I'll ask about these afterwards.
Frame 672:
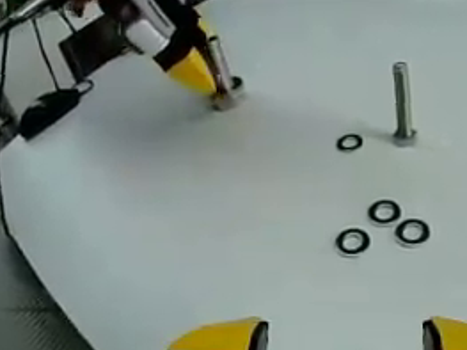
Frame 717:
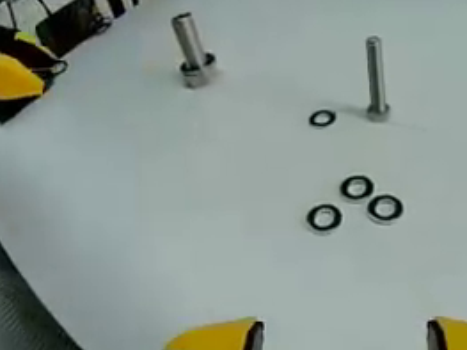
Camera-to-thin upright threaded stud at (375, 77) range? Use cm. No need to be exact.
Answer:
approximately 22 cm
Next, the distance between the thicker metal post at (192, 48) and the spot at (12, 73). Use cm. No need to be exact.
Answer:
approximately 17 cm
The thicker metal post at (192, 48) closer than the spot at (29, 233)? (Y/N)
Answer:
N
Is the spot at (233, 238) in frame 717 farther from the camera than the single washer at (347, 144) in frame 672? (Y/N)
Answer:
N
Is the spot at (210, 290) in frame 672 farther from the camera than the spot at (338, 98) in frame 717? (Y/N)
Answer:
N
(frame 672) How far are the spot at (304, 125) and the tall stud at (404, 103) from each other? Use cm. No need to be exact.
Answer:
approximately 9 cm
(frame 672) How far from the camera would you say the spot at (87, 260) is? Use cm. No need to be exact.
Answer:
approximately 27 cm
